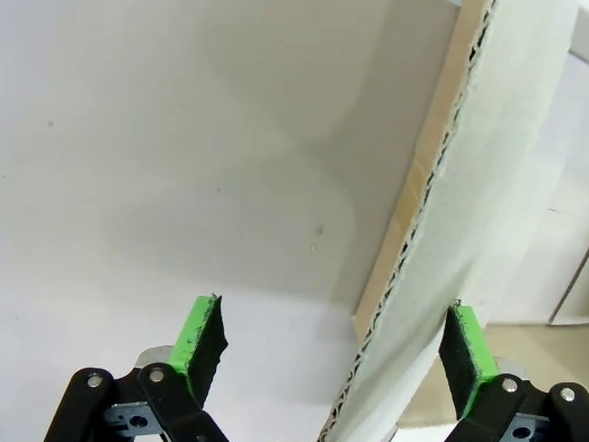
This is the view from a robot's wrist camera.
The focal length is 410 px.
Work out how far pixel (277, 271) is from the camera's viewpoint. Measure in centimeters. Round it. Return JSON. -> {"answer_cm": 29}
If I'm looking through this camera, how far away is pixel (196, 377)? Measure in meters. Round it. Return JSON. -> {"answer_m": 0.11}
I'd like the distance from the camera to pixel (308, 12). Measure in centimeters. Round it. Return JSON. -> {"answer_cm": 21}
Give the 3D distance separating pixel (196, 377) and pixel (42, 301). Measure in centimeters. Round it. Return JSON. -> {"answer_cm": 25}
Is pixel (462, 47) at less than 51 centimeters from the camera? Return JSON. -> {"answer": true}
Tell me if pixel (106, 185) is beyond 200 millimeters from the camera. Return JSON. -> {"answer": true}
